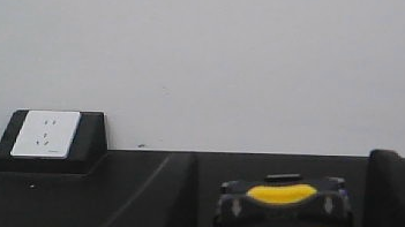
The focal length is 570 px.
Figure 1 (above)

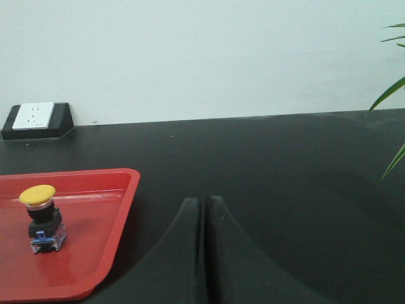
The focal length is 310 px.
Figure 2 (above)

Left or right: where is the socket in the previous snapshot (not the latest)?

Left

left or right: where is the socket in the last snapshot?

Left

